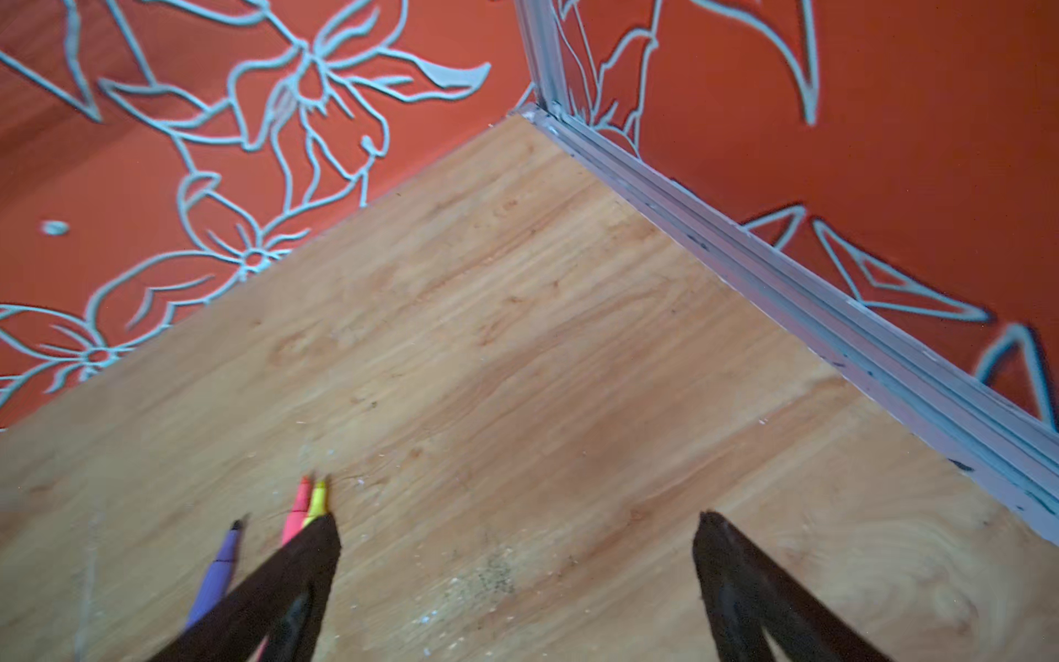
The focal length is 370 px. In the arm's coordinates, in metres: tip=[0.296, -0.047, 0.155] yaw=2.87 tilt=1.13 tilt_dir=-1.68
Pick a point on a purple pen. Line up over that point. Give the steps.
Purple pen: at (218, 575)
Spot straight below the gripper: (595, 574)
Offset right in the image ~ -0.266 m
Offset up in the image ~ 0.006 m
Image right, in the arm's axes = (cos(yaw), sin(yaw)) = (cos(2.87), sin(2.87)) = (-0.963, 0.268)
Image up, in the arm's axes = (-sin(yaw), cos(yaw)) = (-0.268, -0.963)
Move = offset right * image right + offset up * image up = -0.266 * (-0.963, 0.268) + 0.006 * (-0.268, -0.963) = (0.255, -0.077) m
Target = tip + move = (0.296, -0.047) + (0.255, -0.077) = (0.551, -0.124) m
Length of the move = sqrt(0.255**2 + (-0.077)**2) = 0.266 m
Lined up before moving (within 0.02 m)? 0.266 >= 0.02, so no
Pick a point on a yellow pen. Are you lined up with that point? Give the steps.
Yellow pen: at (317, 502)
Spot straight below the gripper: (595, 574)
Offset right in the image ~ -0.195 m
Offset up in the image ~ 0.046 m
Image right, in the arm's axes = (cos(yaw), sin(yaw)) = (cos(2.87), sin(2.87)) = (-0.963, 0.268)
Image up, in the arm's axes = (-sin(yaw), cos(yaw)) = (-0.268, -0.963)
Move = offset right * image right + offset up * image up = -0.195 * (-0.963, 0.268) + 0.046 * (-0.268, -0.963) = (0.175, -0.097) m
Target = tip + move = (0.296, -0.047) + (0.175, -0.097) = (0.471, -0.144) m
Length of the move = sqrt(0.175**2 + (-0.097)**2) = 0.200 m
Lined up (within 0.02 m)? 0.200 >= 0.02, so no
